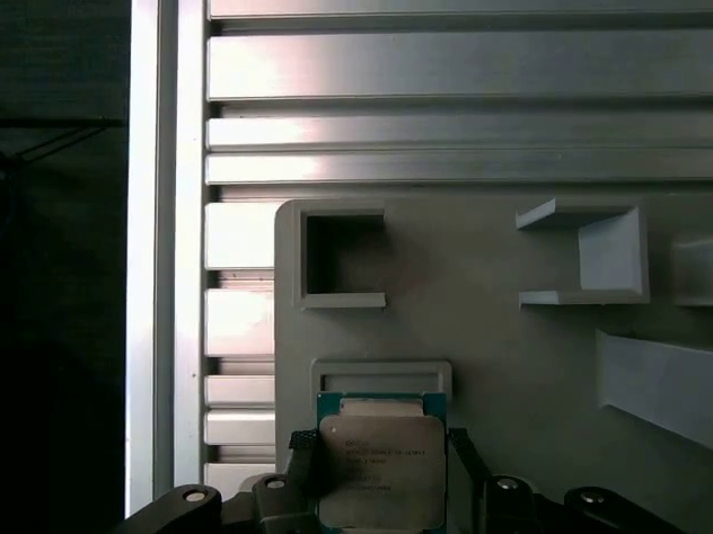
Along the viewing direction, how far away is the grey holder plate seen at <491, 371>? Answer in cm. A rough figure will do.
roughly 19 cm
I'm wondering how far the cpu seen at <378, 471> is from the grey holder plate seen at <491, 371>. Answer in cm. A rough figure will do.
roughly 7 cm
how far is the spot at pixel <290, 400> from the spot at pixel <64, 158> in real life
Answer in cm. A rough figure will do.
roughly 116 cm
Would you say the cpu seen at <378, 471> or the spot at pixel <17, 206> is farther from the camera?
the spot at pixel <17, 206>
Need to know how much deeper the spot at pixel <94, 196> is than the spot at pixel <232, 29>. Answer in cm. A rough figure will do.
roughly 85 cm
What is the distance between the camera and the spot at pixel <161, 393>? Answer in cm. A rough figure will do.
roughly 20 cm
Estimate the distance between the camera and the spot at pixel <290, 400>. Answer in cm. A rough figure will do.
roughly 20 cm
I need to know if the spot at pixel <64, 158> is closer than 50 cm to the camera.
nope
